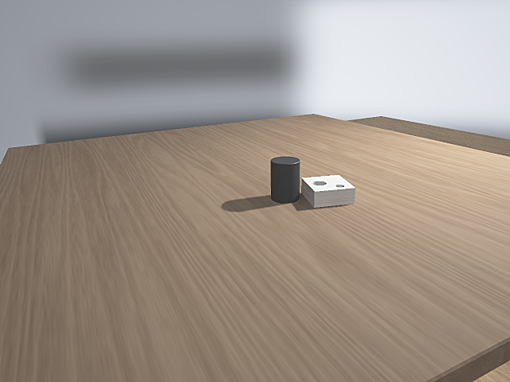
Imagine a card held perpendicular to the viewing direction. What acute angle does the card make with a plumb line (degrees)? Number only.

20

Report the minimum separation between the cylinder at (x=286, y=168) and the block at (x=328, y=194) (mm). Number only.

10

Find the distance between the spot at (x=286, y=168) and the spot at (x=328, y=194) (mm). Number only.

82

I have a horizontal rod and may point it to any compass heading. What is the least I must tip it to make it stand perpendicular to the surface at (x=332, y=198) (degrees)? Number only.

0

